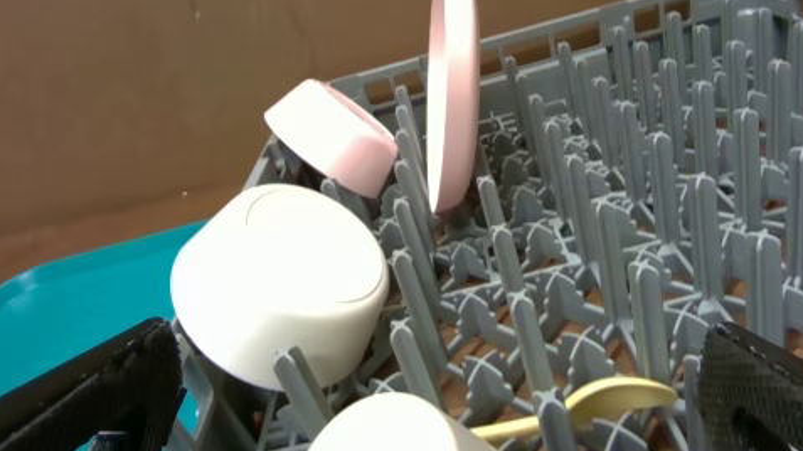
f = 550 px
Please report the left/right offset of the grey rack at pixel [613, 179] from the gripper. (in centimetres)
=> 13.8 cm to the right.
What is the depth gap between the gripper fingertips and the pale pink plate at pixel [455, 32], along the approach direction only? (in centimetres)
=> 26.0 cm.
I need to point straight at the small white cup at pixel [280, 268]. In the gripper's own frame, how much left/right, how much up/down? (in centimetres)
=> 8.0 cm to the left, 9.7 cm down.
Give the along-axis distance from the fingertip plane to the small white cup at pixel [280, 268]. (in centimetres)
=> 15.2 cm.
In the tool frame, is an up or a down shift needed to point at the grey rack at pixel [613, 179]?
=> Down.
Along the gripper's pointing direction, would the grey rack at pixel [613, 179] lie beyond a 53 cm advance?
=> No.
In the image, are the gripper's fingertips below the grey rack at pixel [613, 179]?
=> Yes.
